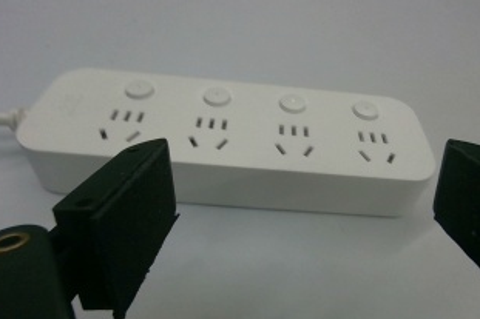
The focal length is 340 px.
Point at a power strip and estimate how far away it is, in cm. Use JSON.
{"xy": [280, 147], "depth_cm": 16.6}
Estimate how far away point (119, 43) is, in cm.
26.9
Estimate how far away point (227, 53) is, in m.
0.279
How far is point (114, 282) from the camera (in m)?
0.071
